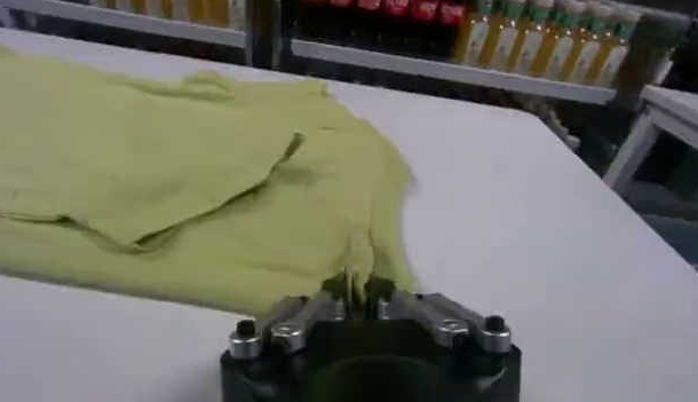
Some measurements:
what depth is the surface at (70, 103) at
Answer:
approximately 36.9 cm
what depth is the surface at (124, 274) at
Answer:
approximately 21.7 cm
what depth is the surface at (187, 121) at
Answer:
approximately 37.4 cm
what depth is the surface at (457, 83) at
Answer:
approximately 121.8 cm
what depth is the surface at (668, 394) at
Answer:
approximately 21.0 cm
